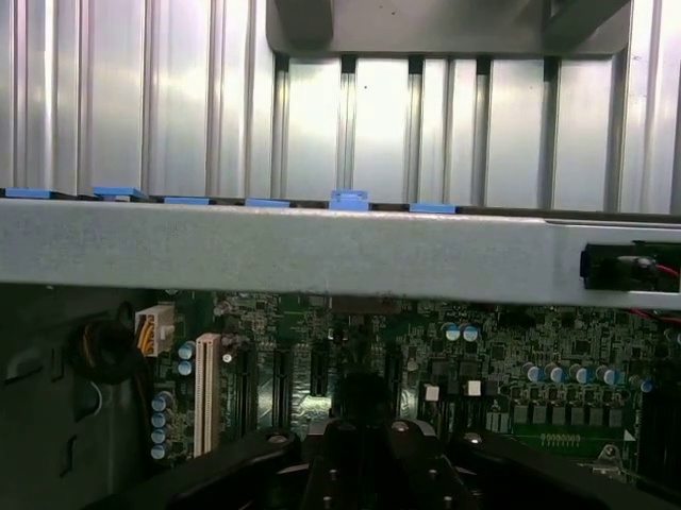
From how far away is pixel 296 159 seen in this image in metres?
0.249

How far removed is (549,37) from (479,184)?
0.302 feet

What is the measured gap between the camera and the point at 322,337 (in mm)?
233

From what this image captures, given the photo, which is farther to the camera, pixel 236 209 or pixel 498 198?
pixel 498 198

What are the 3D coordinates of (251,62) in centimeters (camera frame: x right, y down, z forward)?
(-5.2, -11.8, 24.8)

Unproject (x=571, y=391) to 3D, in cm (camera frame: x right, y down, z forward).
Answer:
(12.9, 7.3, 23.1)

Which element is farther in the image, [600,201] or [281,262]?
[600,201]

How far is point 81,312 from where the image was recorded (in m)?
0.183

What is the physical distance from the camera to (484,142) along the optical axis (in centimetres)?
24.8

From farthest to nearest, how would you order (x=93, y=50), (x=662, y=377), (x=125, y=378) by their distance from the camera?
1. (x=93, y=50)
2. (x=662, y=377)
3. (x=125, y=378)

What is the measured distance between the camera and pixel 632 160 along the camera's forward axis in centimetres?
24.6

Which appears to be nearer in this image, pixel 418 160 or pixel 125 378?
pixel 125 378

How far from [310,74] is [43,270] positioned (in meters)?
0.204

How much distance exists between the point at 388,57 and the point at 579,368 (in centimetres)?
20.6

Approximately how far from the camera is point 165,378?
0.235 meters

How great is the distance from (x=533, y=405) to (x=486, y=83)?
0.188m

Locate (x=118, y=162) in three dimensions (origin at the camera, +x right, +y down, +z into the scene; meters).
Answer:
(-0.133, -0.059, 0.250)

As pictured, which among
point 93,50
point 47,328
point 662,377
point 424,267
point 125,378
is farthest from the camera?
point 93,50

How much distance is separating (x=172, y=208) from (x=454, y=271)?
5.6 cm

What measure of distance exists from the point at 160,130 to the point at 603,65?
266mm

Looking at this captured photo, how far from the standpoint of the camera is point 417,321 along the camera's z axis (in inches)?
9.13

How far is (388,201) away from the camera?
24.9 cm

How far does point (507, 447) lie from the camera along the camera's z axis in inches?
3.69
